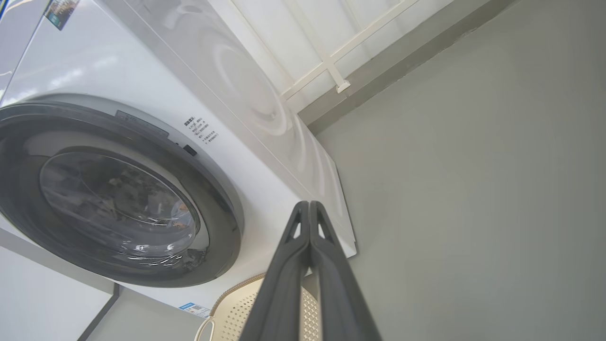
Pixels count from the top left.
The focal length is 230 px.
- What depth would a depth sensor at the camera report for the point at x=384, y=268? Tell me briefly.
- Approximately 55.5 cm.
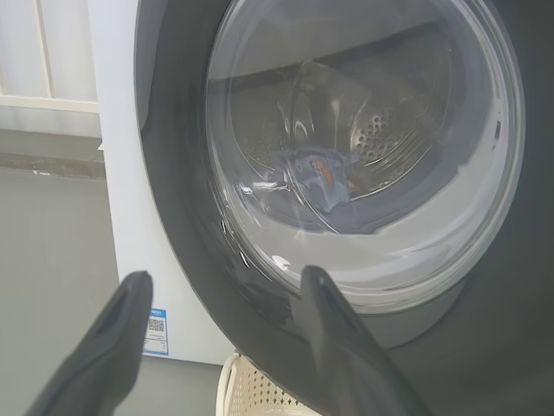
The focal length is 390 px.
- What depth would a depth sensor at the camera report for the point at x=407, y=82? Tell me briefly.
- Approximately 47.0 cm.
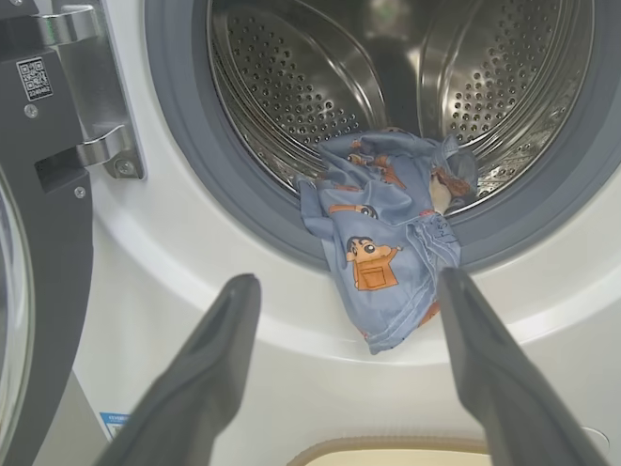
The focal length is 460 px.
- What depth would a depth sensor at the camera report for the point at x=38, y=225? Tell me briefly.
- Approximately 28.0 cm.
